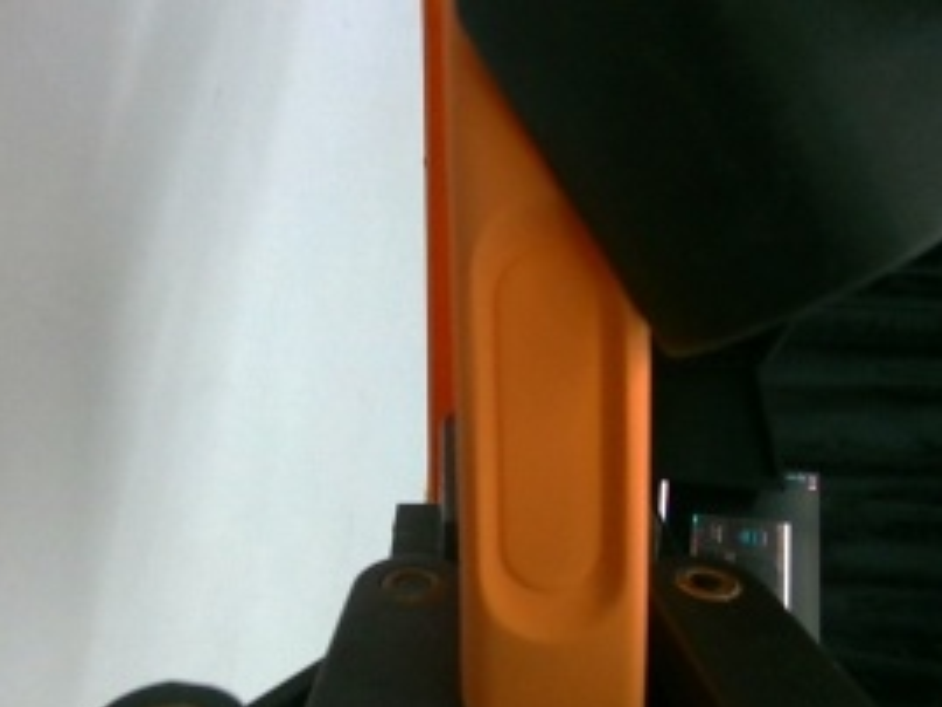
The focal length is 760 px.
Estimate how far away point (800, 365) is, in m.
2.107
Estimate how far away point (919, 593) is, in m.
1.957
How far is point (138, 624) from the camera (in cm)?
19.1
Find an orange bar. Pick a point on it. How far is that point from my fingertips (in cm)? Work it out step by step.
Where the fingertips would meet: pixel (513, 476), depth: about 11.2 cm
Orange bar: pixel (551, 330), depth: about 5.2 cm
Forward = object depth - fingertip depth = 5.2 - 11.2 = -6.0 cm
Right of the fingertips: about -0.2 cm
Down from the fingertips: about -1.4 cm
Distance = sqrt(forward^2 + right^2 + down^2) = sqrt((-6.0)^2 + (-0.2)^2 + (-1.4)^2) = 6.2 cm
